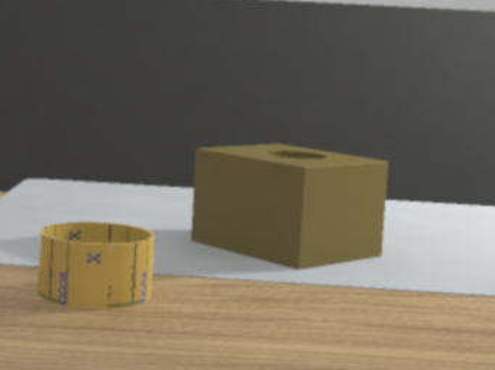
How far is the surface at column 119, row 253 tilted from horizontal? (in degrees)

90°

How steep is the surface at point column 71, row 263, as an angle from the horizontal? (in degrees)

90°

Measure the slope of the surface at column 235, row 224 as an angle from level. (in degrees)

90°

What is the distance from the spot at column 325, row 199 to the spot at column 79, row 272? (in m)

0.183 metres

